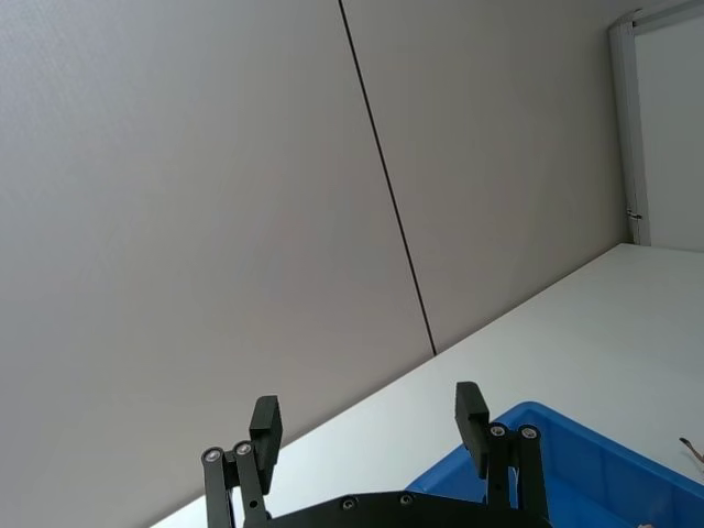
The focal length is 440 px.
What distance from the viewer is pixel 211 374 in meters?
0.478

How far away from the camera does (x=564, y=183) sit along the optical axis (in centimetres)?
67.9

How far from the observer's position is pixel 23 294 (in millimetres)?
390

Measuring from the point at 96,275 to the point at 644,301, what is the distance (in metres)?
0.662

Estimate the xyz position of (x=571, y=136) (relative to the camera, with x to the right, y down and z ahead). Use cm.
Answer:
(33.7, -18.7, 66.8)

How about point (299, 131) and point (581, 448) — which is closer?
point (581, 448)

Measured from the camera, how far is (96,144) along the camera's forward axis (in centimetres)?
39.7

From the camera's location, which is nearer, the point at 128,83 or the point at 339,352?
the point at 128,83

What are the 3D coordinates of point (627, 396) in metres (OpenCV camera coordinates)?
(0.278, 0.142, 0.437)

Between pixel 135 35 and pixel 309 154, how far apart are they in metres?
0.199

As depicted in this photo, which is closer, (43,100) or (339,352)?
(43,100)

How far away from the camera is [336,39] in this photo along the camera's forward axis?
0.482m

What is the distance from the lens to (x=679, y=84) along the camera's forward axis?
59.9 centimetres

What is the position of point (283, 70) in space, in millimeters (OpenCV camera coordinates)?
(-76, -200, 462)

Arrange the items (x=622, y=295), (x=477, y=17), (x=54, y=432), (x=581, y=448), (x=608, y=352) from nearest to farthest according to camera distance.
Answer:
(x=581, y=448) < (x=54, y=432) < (x=608, y=352) < (x=477, y=17) < (x=622, y=295)

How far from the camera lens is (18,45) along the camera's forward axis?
14.30 inches

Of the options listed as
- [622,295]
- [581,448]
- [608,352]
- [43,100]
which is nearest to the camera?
[581,448]

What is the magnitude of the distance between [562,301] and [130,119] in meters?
0.603

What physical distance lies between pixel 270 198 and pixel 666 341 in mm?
482

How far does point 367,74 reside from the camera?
0.505m

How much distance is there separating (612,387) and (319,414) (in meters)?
0.334

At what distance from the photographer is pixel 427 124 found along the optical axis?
0.551 meters

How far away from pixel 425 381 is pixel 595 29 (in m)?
0.586
